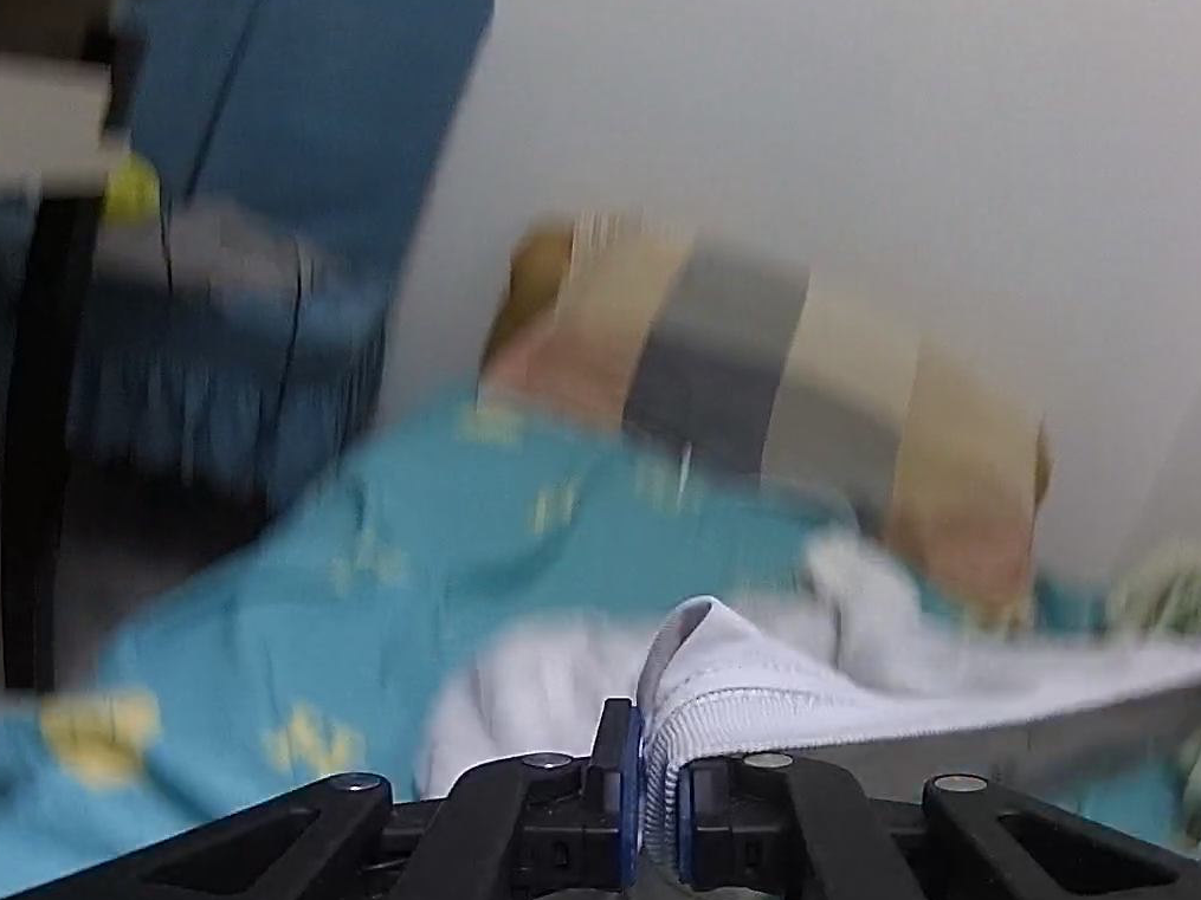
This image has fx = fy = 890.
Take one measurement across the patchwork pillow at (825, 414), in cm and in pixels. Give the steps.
Actual span ≈ 69.2 cm
Edges: (561, 291), (1034, 511)
Span in the image = √((1034 - 561)² + (511 - 291)²) = 522 px
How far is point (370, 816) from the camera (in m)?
0.087
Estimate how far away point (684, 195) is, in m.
1.256
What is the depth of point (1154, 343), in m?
1.301
